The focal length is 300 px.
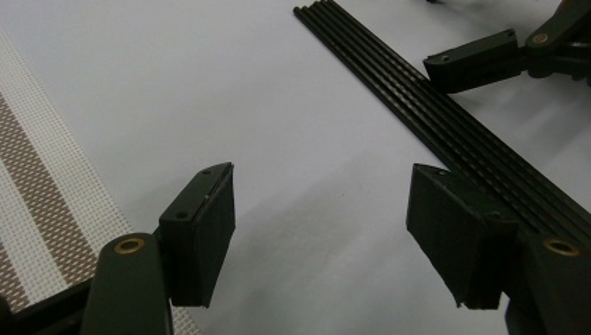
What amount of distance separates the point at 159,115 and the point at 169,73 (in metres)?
0.026

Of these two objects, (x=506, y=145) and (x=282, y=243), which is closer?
(x=282, y=243)

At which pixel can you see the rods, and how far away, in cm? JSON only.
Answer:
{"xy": [448, 129], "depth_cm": 15.4}

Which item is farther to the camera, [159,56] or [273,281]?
[159,56]

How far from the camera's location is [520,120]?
0.168 m

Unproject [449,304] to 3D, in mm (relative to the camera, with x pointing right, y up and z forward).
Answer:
(61, -54, 118)

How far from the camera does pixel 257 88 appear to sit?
155mm

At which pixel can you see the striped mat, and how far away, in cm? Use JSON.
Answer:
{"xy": [43, 183], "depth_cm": 12.0}

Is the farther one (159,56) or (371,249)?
(159,56)

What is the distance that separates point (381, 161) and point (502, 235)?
83 millimetres

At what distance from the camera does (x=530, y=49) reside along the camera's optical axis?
12.8cm

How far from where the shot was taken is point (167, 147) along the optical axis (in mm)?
134

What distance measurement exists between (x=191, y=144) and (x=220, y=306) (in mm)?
69

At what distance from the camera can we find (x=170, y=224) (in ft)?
0.219

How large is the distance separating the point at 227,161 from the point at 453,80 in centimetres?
12.0

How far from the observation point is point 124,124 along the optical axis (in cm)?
13.7

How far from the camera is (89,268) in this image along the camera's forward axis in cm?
10.9

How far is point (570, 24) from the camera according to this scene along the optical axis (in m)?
0.122

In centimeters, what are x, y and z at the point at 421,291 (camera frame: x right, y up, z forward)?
(5.0, -4.9, 12.0)
